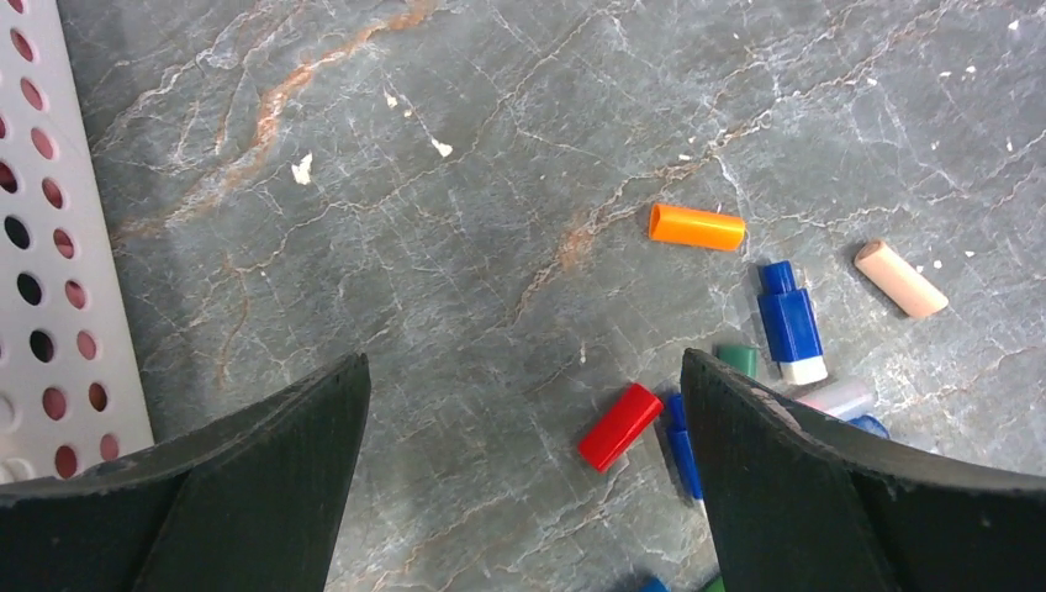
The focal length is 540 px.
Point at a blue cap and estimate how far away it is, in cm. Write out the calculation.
Location: (790, 321)
Edges: (773, 262), (804, 383)
Span in pixels = sqrt((804 - 773)^2 + (383 - 262)^2) = 125 px
Physical span ≈ 4.2 cm
Distance from the camera = focal length * physical span / span in pixels = 540 * 4.2 / 125 = 18.1 cm
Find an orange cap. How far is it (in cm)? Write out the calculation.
Location: (697, 226)
Edges: (649, 220), (744, 236)
Span in pixels = sqrt((744 - 649)^2 + (236 - 220)^2) = 96 px
Physical span ≈ 3.3 cm
Distance from the camera = focal length * physical span / span in pixels = 540 * 3.3 / 96 = 18.6 cm
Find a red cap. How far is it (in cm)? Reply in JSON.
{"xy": [619, 426], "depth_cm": 17.3}
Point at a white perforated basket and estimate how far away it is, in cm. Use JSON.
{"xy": [49, 247], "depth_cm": 14.2}
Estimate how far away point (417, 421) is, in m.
0.176
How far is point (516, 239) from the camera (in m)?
0.183
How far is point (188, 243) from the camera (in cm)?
17.5
